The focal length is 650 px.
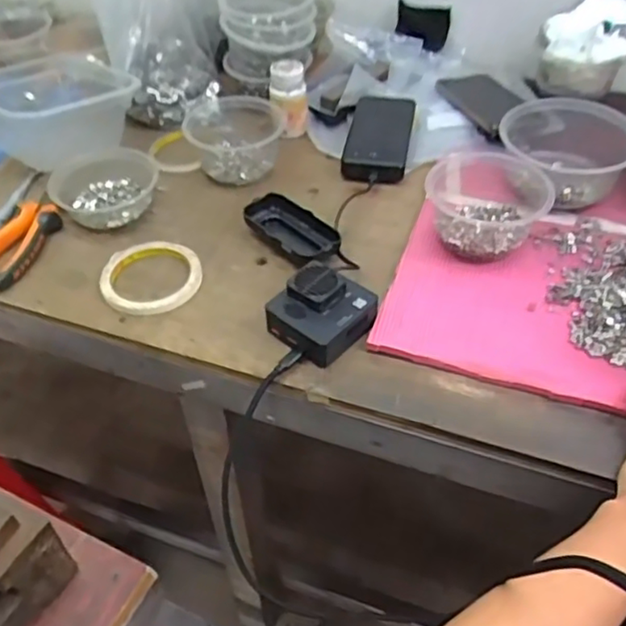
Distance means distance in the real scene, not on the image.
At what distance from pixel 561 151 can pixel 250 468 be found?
0.665 m

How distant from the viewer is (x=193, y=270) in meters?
0.636

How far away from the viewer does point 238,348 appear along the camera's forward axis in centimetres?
57.4

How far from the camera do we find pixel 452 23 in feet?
3.209

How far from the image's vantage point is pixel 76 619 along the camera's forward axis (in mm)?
445

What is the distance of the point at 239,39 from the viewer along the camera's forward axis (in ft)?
2.602

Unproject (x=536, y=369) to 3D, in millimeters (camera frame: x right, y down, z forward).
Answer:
(184, 46, 537)

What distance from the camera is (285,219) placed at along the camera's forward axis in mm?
683

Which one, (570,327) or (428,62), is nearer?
(570,327)

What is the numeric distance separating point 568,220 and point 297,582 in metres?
0.661

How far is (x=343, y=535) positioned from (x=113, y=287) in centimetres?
67.6

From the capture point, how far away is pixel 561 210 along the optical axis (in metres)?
0.669

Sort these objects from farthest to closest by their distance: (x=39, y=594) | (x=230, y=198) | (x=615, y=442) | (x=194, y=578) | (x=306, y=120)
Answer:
(x=194, y=578) > (x=306, y=120) > (x=230, y=198) > (x=615, y=442) > (x=39, y=594)

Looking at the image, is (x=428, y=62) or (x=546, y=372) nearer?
(x=546, y=372)

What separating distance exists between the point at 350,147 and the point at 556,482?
42.9 cm

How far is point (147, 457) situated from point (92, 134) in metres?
0.774

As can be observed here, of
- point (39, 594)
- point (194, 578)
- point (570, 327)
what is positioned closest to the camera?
point (39, 594)

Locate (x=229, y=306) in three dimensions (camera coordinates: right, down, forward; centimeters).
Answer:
(-8.0, -0.6, 61.5)

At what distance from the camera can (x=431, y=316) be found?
57.4 centimetres

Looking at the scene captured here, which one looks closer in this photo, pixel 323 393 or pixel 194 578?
pixel 323 393

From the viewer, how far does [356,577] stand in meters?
1.125

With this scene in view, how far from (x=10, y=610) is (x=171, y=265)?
0.337m

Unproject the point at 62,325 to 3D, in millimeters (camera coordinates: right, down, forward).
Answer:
(-237, 12, 603)
